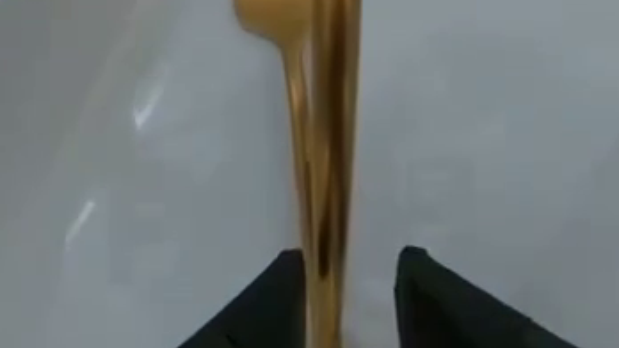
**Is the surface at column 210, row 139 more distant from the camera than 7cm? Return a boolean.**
True

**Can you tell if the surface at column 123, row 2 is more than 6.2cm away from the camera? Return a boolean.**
True

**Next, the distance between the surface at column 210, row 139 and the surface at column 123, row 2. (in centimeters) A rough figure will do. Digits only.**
4

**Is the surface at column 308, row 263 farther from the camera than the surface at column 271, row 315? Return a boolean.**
True

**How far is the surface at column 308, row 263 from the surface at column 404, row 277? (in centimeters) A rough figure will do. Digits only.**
5

